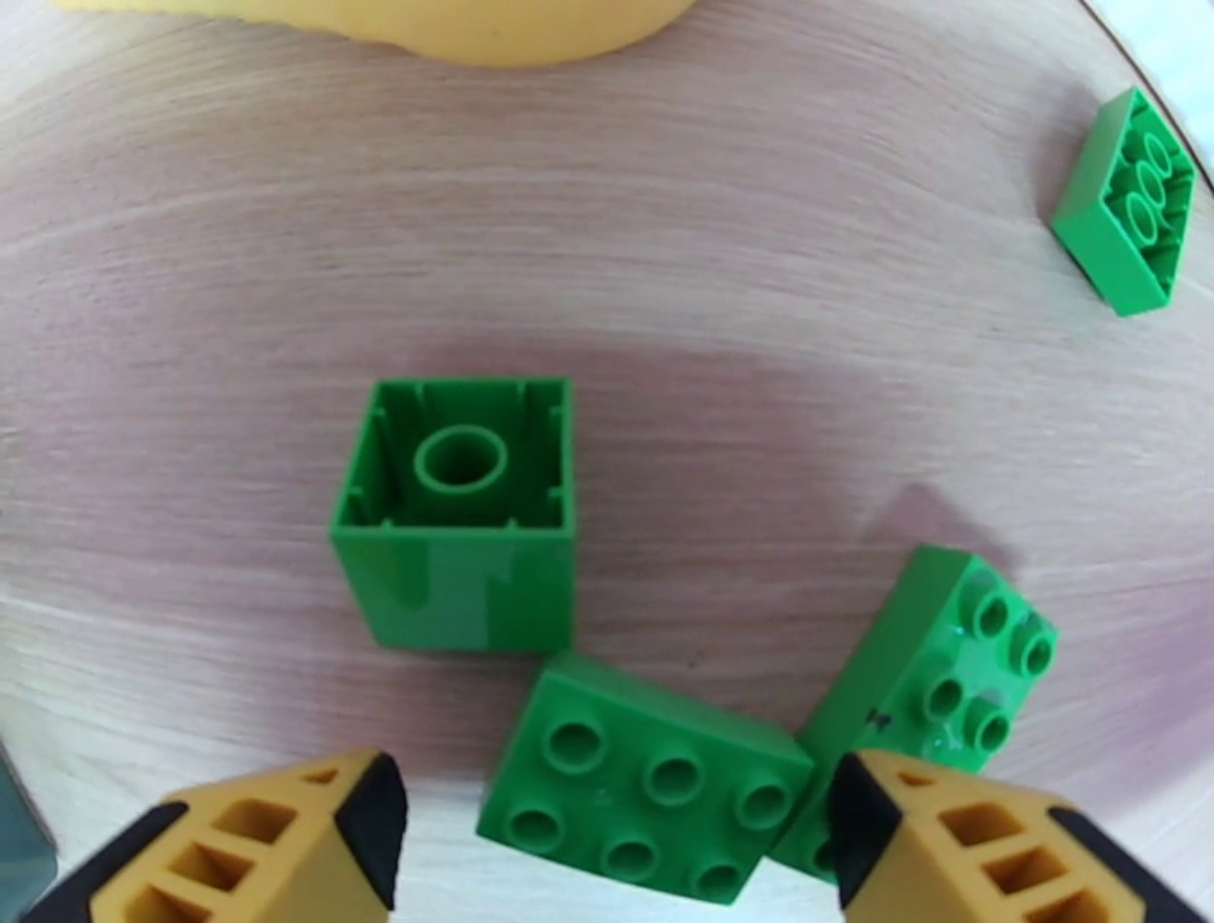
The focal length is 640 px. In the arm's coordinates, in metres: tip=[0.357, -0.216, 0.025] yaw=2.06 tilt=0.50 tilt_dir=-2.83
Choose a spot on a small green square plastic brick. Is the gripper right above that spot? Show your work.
Small green square plastic brick: pixel (635, 784)
Going straight down, the gripper lands at: (627, 788)
Offset right in the image ≈ 0.000 m
Offset up in the image ≈ 0.002 m
Image right, in the arm's axes = (cos(yaw), sin(yaw)) = (cos(2.06), sin(2.06)) = (-0.470, 0.883)
Image up, in the arm's axes = (-sin(yaw), cos(yaw)) = (-0.883, -0.470)
Move = offset right × image right + offset up × image up = 0.000 × (-0.470, 0.883) + 0.002 × (-0.883, -0.470) = (-0.002, -0.001) m
New position = tip + move = (0.357, -0.216) + (-0.002, -0.001) = (0.355, -0.217) m
Distance to move = √((-0.002)² + (-0.001)²) = 0.002 m
Lined up (within 0.02 m)? 0.002 < 0.02, so yes
